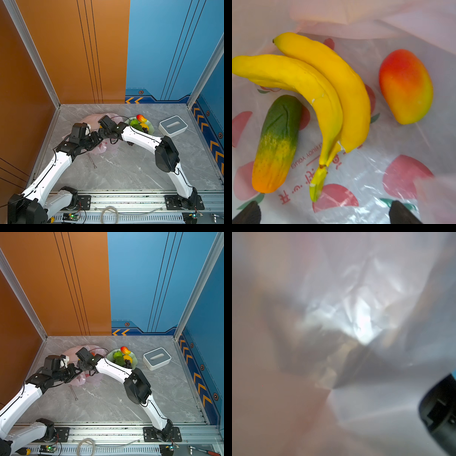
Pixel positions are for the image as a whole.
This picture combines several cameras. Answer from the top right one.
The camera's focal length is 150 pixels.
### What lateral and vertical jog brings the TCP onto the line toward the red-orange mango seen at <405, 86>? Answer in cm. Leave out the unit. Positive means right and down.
(8.8, -5.0)

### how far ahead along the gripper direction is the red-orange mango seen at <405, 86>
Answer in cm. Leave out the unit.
9.8

